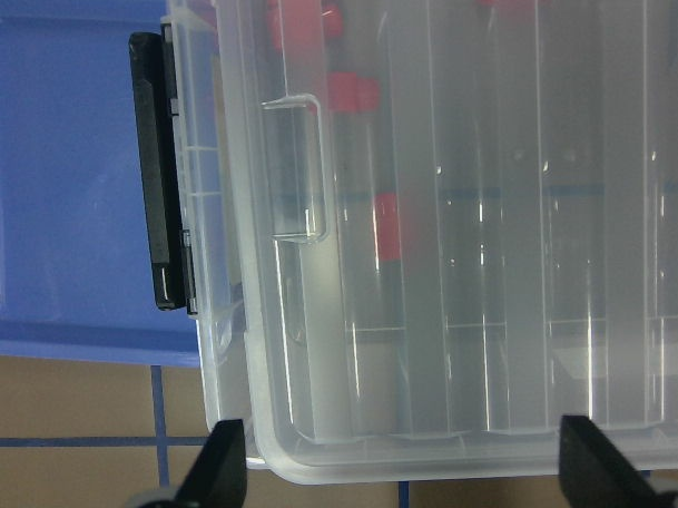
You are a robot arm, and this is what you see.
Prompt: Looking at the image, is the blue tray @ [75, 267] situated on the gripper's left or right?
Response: left

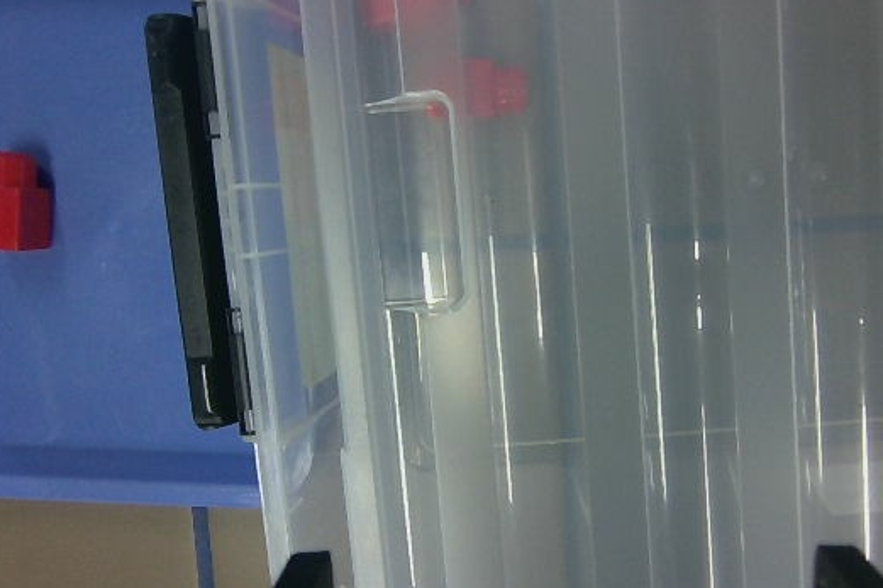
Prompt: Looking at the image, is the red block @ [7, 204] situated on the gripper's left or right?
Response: left

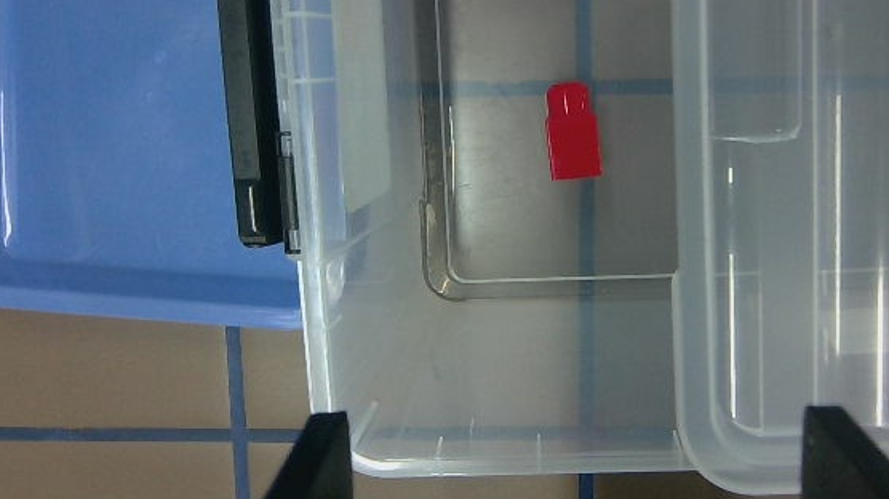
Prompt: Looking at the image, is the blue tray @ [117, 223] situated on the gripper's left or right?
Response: left

